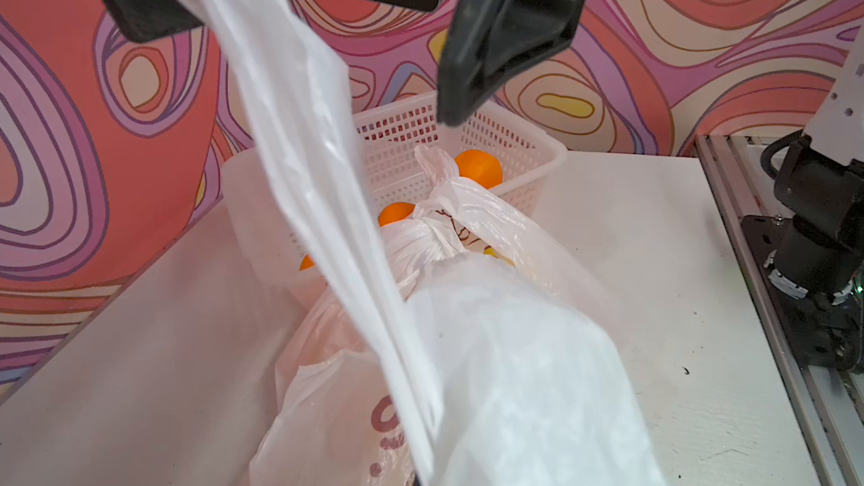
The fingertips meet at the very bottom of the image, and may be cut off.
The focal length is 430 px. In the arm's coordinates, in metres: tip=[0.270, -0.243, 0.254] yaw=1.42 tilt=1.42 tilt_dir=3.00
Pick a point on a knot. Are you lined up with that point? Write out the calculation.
Knot: pixel (430, 234)
Spot straight below the gripper: (442, 470)
Gap right in the picture ≈ -0.016 m
Gap up in the picture ≈ 0.198 m
Picture right, in the arm's axes = (cos(yaw), sin(yaw)) = (cos(1.42), sin(1.42)) = (0.150, 0.989)
Picture up, in the arm's axes = (-sin(yaw), cos(yaw)) = (-0.989, 0.150)
Move = gap right × picture right + gap up × picture up = -0.016 × (0.150, 0.989) + 0.198 × (-0.989, 0.150) = (-0.198, 0.014) m
New position = tip + move = (0.270, -0.243) + (-0.198, 0.014) = (0.072, -0.229) m
Distance to move = √((-0.198)² + 0.014²) = 0.198 m
Lined up (within 0.02 m)? 0.198 ≥ 0.02, so no
